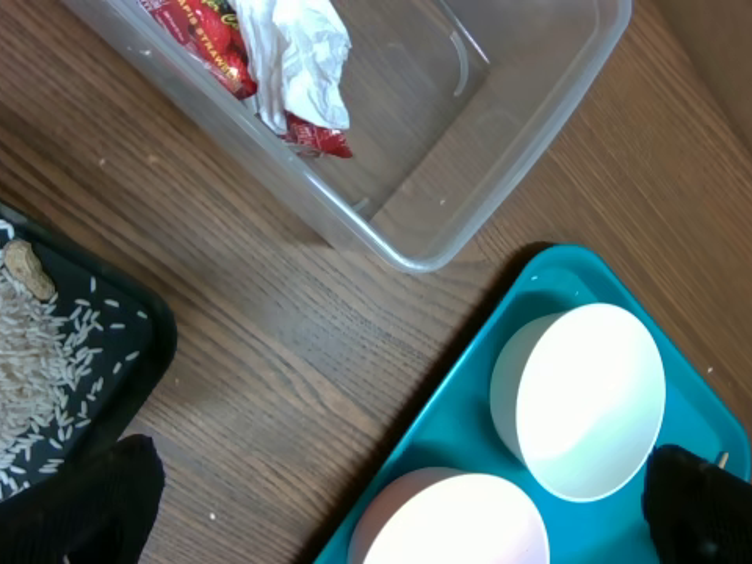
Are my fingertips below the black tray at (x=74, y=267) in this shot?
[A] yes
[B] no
A
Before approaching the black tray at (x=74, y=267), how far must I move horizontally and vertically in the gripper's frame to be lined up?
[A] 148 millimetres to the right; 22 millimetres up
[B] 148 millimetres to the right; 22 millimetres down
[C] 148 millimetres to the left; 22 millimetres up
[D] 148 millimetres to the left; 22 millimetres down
D
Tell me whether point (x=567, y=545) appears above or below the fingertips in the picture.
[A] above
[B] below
B
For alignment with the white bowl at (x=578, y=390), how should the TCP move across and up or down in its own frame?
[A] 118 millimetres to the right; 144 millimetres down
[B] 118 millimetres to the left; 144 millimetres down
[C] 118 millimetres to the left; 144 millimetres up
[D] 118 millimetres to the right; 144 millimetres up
A
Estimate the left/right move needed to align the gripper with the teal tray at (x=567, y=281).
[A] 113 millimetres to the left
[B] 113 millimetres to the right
B
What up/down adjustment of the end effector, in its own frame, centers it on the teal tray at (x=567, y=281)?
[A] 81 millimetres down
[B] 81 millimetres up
A
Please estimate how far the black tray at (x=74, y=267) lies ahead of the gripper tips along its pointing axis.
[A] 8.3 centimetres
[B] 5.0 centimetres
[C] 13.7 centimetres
C
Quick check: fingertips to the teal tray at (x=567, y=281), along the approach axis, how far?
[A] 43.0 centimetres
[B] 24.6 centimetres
B
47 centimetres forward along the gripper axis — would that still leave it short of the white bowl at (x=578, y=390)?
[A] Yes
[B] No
B
